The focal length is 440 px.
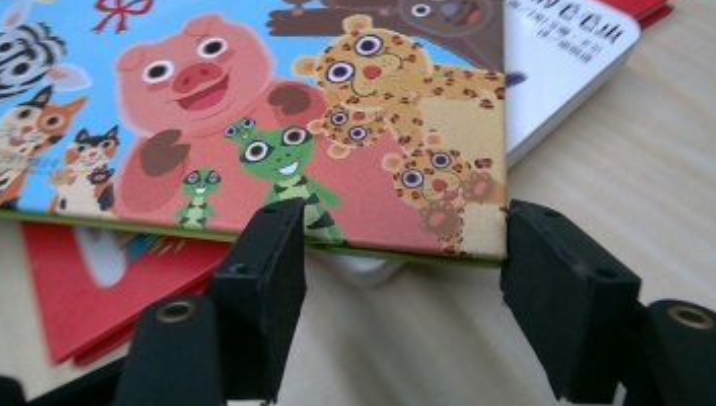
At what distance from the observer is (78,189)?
105 mm

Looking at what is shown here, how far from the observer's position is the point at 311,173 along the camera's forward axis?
10.2 centimetres

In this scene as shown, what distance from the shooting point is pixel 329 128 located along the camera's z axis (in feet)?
0.356

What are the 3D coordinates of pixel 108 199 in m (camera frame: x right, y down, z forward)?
(-0.058, -0.001, 0.103)

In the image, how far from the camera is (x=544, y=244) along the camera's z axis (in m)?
0.076

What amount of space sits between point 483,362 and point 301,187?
0.065m

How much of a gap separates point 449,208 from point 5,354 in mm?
136

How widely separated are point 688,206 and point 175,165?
146 millimetres

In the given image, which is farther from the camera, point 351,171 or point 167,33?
point 167,33

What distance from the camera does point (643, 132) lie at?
0.479ft

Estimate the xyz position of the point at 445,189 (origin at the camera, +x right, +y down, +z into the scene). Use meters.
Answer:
(0.019, -0.003, 0.097)

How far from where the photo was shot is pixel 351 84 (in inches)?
4.63

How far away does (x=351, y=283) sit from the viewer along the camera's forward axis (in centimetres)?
12.9

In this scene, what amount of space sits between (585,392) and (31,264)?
0.149 meters

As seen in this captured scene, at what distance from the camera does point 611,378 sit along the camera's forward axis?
0.067 meters

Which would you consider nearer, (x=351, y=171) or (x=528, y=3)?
(x=351, y=171)

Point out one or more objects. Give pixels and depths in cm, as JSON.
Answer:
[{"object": "white booklet", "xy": [564, 55], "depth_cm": 13.7}]

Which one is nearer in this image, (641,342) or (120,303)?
(641,342)
